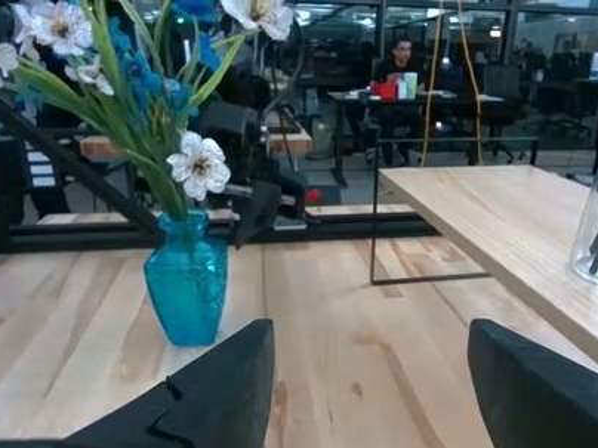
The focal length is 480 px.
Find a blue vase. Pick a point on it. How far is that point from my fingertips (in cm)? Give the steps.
Where the fingertips would meet: at (385, 344), depth ≈ 10.9 cm
Blue vase: at (188, 290), depth ≈ 43.8 cm
Forward = object depth - fingertip depth = 43.8 - 10.9 = 32.9 cm
Right of the fingertips ≈ -14.8 cm
Down from the fingertips ≈ 0.7 cm
Straight-line distance = sqrt(forward^2 + right^2 + down^2) = sqrt(32.9^2 + (-14.8)^2 + 0.7^2) = 36.1 cm
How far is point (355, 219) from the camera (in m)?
0.784
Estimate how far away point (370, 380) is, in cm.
42.6
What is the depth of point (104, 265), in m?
0.650
